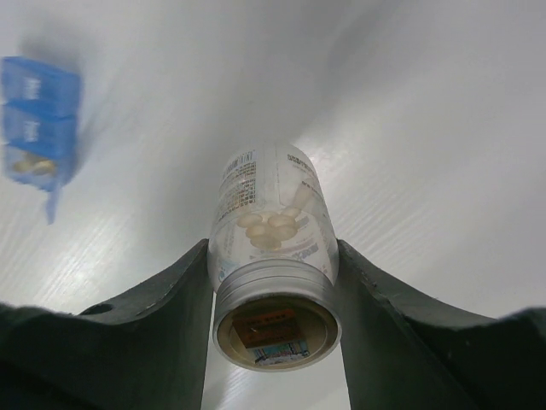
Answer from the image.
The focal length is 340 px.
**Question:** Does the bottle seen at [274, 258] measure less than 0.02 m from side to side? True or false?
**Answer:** false

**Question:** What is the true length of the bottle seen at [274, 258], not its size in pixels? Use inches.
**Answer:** 3.8 in

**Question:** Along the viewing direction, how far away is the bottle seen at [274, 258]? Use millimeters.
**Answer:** 104 mm

